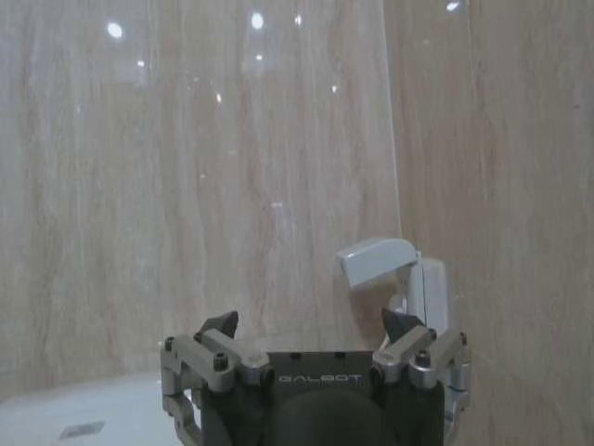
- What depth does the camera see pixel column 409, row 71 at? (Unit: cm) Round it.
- Approximately 53 cm.
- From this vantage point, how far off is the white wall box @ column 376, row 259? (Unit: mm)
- About 451 mm from the camera.
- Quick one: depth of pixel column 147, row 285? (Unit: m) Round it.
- I'd estimate 0.56 m.
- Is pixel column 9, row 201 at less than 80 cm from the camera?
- yes
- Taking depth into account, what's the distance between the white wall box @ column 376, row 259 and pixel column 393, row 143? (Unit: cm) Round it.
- They're about 25 cm apart.
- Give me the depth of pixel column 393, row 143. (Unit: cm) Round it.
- Pixel column 393, row 143 sits about 62 cm away.
